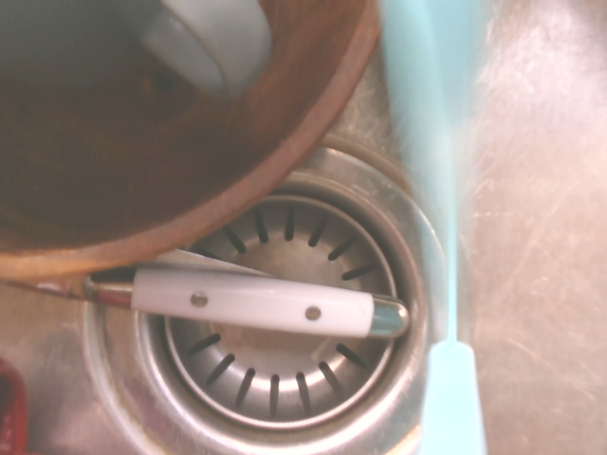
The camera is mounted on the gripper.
which is nearer, the white-handled knife at <251, 300> or the spot at pixel <119, 213>
Answer in a sentence.
Answer:
The spot at pixel <119, 213> is nearer.
Guess how far the spot at pixel <80, 368> is from the lens. Give it in m. Tell me briefly.
Answer:
Approximately 0.192 metres.
The spot at pixel <361, 427> is how far from the camera, in m? Tell me briefly.
Answer:
Around 0.192 metres.
